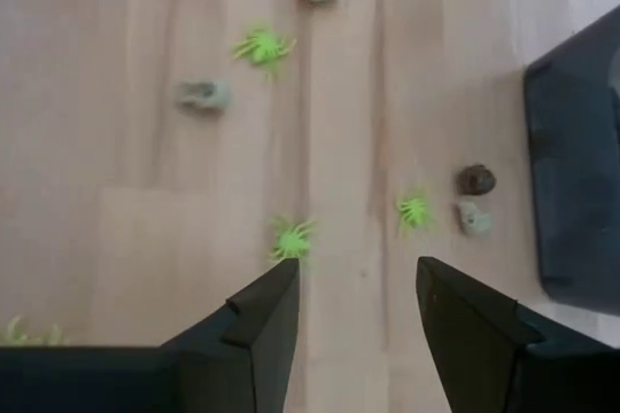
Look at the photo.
[request] How much further along its pointing direction must the tool tip go to reach the level of the lime-green spider located at 292,247? [cm] Reply in plain English.
[reply] About 6.8 cm.
[request] How much lateral travel brings the tool tip in line with the lime-green spider located at 292,247? [cm] Reply in plain English.
[reply] Probably 2.4 cm to the left.
